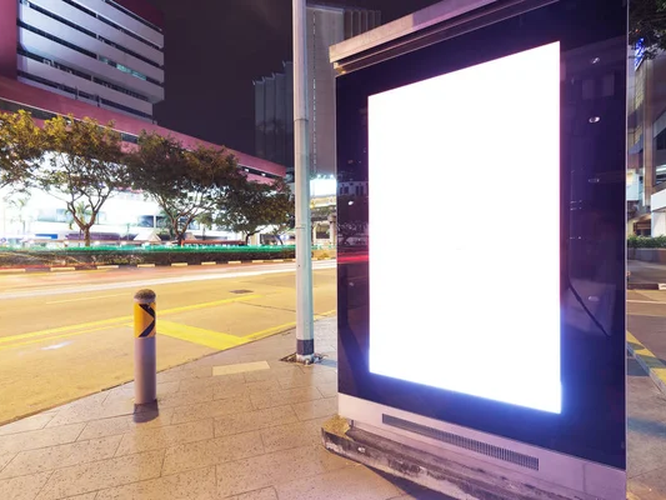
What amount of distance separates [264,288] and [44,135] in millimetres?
19392

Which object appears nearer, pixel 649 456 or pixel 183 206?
pixel 649 456

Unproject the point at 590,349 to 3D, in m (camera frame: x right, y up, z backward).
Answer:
(1.30, -0.50, -1.88)

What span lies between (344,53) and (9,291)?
14422mm

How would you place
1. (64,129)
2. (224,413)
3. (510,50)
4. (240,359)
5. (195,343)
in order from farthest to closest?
(64,129), (195,343), (240,359), (224,413), (510,50)

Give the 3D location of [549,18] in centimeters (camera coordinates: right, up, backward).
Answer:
(114, 123, -197)

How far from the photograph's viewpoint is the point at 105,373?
459 cm

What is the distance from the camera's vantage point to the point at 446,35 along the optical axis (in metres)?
2.29

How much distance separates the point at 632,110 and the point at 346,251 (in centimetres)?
3986

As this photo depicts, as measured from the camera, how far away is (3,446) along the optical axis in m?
2.87

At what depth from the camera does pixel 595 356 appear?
1.87m

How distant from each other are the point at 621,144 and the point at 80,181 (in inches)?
1126

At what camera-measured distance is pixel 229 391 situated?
396cm

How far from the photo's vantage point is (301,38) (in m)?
4.75

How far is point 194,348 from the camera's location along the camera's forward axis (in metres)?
5.71

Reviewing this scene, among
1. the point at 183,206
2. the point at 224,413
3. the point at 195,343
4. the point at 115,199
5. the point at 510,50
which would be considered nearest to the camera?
the point at 510,50

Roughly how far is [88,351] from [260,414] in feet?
12.1

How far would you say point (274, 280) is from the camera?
15481mm

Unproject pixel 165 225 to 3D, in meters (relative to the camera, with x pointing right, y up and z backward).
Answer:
(-22.48, 3.25, -47.61)

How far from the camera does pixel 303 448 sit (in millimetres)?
2851

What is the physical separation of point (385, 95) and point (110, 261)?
27063mm

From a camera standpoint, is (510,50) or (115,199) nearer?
(510,50)

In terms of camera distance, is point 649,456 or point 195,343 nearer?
point 649,456
